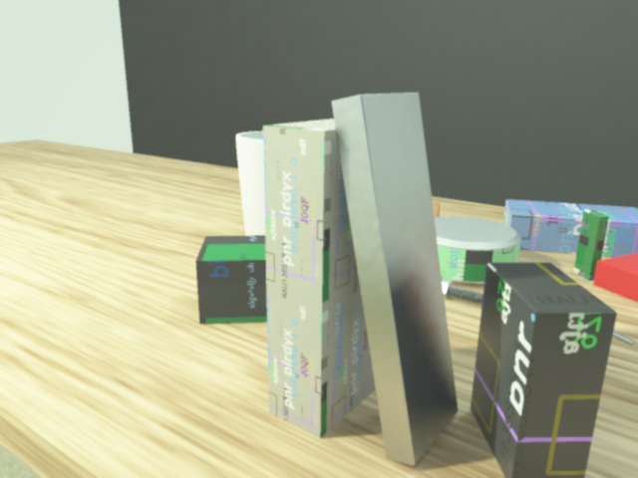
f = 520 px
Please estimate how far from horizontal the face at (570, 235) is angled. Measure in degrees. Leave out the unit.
90

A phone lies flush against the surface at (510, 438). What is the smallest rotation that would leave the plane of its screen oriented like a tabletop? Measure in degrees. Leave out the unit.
90

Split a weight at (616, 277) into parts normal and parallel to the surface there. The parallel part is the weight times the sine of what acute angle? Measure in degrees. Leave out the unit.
90

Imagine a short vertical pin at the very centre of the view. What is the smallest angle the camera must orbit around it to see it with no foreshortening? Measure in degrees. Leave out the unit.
17

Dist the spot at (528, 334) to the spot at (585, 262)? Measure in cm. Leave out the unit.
26.8

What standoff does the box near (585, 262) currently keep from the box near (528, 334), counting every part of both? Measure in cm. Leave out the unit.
20.2

